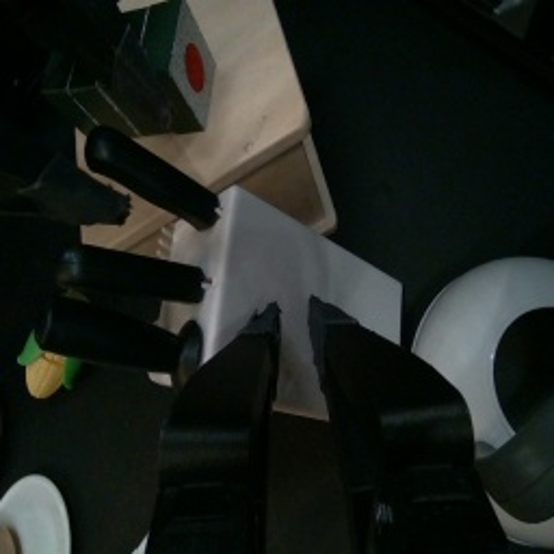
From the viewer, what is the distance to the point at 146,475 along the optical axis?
280 mm

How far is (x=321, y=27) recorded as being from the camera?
34.1 centimetres

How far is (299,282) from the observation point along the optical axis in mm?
171

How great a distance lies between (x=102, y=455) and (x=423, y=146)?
1.105 feet

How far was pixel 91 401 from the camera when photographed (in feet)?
1.047

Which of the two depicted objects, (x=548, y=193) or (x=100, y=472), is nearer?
(x=548, y=193)

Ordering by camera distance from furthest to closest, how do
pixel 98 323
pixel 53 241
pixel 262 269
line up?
pixel 53 241
pixel 262 269
pixel 98 323

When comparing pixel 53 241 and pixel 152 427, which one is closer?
pixel 152 427

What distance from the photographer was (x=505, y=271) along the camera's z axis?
7.28 inches

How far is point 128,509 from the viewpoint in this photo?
27.8 cm

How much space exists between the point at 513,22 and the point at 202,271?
0.270 meters

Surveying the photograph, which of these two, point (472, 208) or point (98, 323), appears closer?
point (98, 323)

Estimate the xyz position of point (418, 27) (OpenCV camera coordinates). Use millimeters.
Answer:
(127, -168, 300)

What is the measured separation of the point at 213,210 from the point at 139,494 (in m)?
0.218

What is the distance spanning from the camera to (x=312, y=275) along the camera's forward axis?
0.581 ft

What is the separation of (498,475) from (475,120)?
207 millimetres

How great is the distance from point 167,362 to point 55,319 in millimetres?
42

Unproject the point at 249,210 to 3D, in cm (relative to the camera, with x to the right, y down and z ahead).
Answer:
(-1.2, -2.3, 15.5)

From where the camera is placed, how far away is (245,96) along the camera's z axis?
0.191m

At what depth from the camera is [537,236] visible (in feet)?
0.733

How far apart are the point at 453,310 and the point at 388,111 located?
0.151 m

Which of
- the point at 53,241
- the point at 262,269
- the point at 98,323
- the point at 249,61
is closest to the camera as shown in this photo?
the point at 98,323

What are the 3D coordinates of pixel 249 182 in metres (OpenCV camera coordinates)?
(-0.016, -0.043, 0.206)
